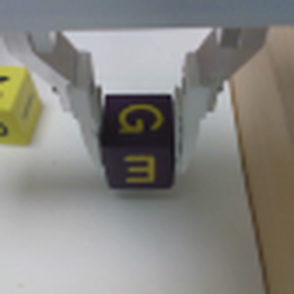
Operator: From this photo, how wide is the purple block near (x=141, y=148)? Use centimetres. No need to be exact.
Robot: 4 cm
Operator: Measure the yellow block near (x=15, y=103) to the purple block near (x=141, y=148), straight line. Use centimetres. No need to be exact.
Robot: 8 cm
